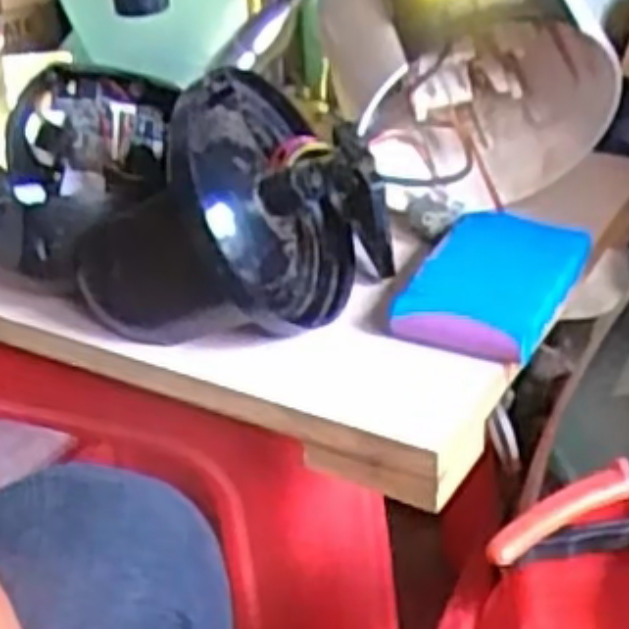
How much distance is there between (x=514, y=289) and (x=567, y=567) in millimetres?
143

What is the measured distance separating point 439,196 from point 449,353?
0.115m

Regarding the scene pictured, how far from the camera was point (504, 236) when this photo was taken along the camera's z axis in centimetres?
61.5

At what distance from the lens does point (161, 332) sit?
566 mm

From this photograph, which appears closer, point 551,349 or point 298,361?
point 298,361

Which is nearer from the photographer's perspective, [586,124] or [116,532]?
[116,532]

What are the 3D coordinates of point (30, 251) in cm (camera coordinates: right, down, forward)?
(-14.1, -3.1, 57.5)

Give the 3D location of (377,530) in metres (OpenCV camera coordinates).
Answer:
(0.036, 0.124, 0.667)

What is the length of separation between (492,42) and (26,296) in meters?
0.284

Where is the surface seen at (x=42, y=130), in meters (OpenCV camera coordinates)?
(-0.156, -0.106, 0.663)

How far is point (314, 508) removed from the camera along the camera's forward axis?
2.059 ft

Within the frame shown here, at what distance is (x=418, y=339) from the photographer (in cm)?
56.0

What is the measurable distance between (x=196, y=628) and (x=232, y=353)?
15.5 cm

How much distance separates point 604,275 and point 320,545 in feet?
2.049

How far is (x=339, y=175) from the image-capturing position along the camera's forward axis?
603 millimetres

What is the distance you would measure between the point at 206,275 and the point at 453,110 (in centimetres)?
20.2

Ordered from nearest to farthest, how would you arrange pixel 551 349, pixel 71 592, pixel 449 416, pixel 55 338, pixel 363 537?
1. pixel 71 592
2. pixel 449 416
3. pixel 55 338
4. pixel 363 537
5. pixel 551 349

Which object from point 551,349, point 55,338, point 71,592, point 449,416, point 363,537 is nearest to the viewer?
point 71,592

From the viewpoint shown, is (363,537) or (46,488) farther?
(363,537)

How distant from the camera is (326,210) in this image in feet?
2.027

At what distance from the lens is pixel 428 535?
109.8 centimetres

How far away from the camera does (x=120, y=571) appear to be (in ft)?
1.400

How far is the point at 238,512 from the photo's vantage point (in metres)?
0.638
